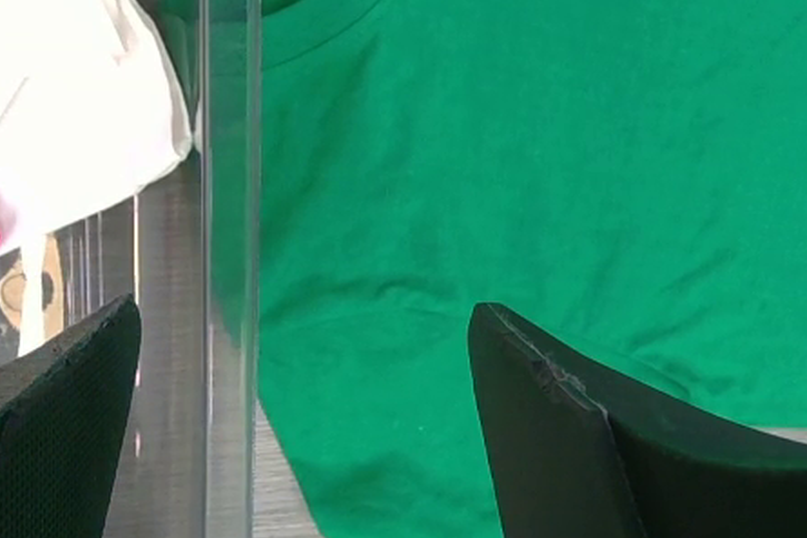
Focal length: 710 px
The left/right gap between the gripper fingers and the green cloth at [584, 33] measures 10.6 centimetres right.
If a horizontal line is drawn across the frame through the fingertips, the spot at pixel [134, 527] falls below it.
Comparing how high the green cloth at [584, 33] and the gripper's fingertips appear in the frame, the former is higher.
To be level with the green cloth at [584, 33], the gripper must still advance 15.5 centimetres.
